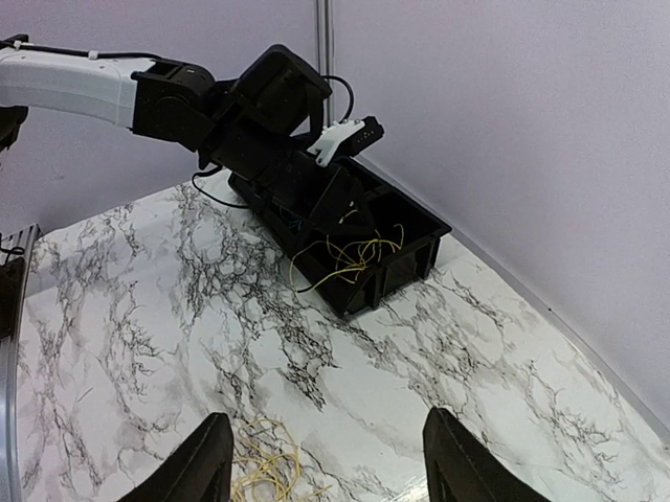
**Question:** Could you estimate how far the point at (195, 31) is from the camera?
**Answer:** about 591 mm

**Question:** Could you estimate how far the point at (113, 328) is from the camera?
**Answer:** about 432 mm

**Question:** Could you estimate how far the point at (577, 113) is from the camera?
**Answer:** about 327 mm

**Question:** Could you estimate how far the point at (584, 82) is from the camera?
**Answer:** about 303 mm

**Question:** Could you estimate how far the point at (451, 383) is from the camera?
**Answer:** about 373 mm

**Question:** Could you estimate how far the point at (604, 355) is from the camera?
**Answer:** about 375 mm

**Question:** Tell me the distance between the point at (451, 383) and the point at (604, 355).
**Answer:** about 237 mm

